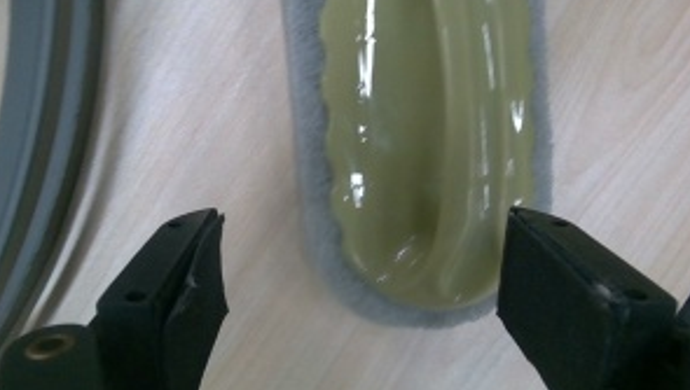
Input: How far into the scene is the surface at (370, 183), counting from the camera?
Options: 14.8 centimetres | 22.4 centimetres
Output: 14.8 centimetres
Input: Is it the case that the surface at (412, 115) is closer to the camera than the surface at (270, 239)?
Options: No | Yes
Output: Yes
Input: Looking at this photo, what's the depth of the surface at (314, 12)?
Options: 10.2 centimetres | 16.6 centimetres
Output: 16.6 centimetres
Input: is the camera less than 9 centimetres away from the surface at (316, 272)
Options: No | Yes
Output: No
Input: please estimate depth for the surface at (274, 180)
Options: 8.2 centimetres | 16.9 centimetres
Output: 16.9 centimetres
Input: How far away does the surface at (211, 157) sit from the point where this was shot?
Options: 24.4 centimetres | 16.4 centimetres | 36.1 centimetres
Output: 16.4 centimetres
